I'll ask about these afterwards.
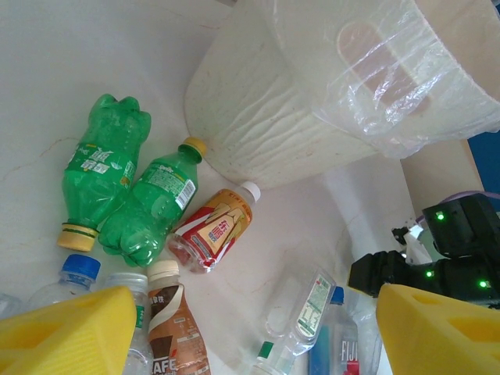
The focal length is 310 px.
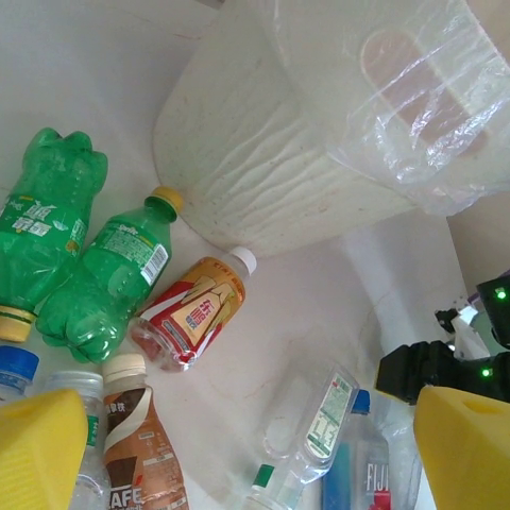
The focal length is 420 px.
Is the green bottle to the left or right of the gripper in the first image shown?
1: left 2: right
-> 1
